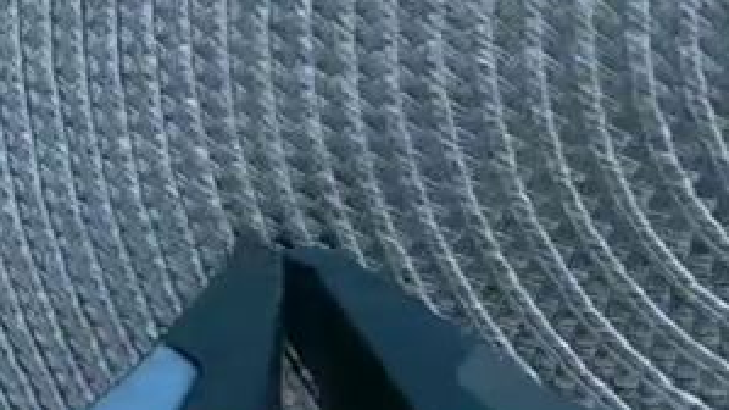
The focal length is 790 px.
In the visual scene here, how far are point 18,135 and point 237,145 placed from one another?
31 millimetres

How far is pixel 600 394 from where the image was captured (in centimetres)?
11.0

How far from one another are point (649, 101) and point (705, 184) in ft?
0.040

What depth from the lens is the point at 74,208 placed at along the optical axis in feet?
0.343

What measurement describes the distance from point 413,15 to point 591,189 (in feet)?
0.098

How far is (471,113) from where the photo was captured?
0.099 m

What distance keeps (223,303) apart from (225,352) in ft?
0.037

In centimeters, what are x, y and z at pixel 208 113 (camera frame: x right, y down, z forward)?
(-2.1, -1.2, 10.1)

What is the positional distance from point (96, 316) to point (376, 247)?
0.134 feet

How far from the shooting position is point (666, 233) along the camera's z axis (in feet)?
0.339

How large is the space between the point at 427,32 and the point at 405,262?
0.029m

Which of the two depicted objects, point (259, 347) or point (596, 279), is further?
point (596, 279)

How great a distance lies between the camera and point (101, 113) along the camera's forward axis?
10.1 centimetres

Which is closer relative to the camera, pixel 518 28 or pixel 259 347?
pixel 259 347

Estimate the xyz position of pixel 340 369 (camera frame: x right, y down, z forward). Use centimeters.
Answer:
(-0.3, 1.8, 8.7)

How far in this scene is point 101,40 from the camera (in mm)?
98

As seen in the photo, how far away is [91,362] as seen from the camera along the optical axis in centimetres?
11.1

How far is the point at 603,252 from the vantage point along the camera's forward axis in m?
0.104

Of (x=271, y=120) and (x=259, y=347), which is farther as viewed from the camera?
(x=271, y=120)

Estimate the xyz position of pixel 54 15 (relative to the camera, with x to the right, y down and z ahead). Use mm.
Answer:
(-41, -25, 98)

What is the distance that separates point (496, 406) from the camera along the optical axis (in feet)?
0.223
